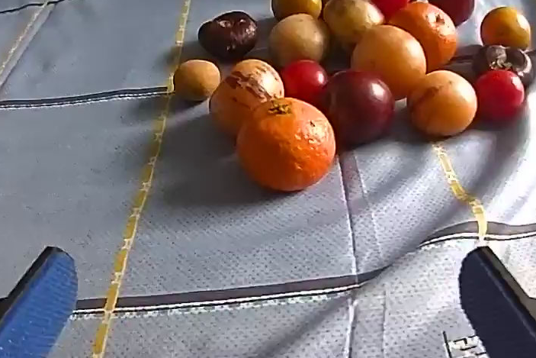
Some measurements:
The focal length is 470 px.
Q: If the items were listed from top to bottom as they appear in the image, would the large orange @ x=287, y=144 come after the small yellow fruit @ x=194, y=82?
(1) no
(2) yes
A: 2
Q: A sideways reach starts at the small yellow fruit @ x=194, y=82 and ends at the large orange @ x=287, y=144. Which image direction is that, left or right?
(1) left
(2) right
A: 2
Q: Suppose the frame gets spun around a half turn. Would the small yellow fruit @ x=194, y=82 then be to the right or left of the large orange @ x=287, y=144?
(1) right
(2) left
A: 1
